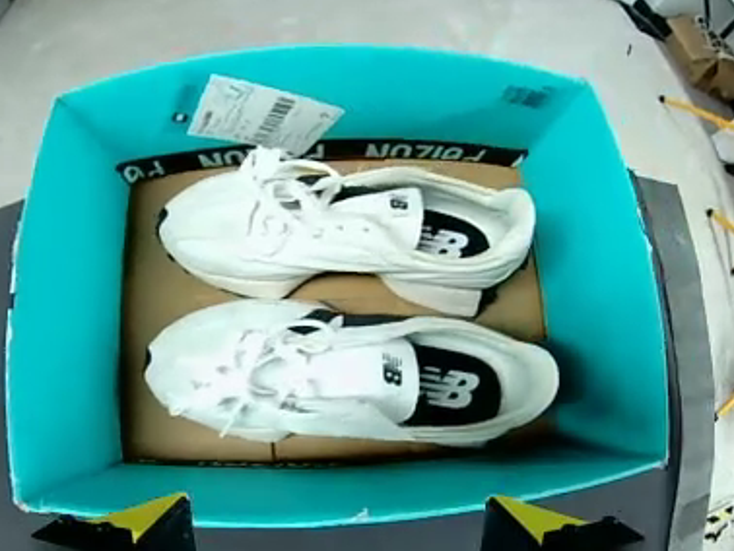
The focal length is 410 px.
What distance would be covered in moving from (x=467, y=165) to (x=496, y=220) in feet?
0.372

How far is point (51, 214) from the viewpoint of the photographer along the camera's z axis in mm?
218

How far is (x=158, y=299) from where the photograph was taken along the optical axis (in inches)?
12.94

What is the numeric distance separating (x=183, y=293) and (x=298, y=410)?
0.173 meters

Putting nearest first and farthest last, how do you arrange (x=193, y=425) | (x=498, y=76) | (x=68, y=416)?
(x=68, y=416)
(x=498, y=76)
(x=193, y=425)

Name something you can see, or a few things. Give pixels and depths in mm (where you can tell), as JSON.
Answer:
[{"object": "white lace-up shoe", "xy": [350, 377]}, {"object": "cardboard liner", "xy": [517, 307], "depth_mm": 358}, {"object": "teal shoebox", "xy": [55, 344], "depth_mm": 212}]

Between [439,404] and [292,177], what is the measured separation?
19.5cm

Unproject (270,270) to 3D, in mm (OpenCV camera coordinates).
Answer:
(-70, -5, 293)

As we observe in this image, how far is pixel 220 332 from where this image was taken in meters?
0.265

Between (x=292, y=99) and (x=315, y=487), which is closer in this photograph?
(x=315, y=487)

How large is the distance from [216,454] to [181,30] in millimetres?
575

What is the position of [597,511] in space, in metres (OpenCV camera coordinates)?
(0.245, 0.227, 0.319)

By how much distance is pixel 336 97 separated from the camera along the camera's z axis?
0.960 feet

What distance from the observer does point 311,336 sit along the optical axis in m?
0.246

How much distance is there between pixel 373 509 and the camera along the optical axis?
17.5 cm

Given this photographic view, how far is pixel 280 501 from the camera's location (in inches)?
7.39

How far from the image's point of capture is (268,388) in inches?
9.25

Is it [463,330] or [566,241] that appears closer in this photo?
[463,330]
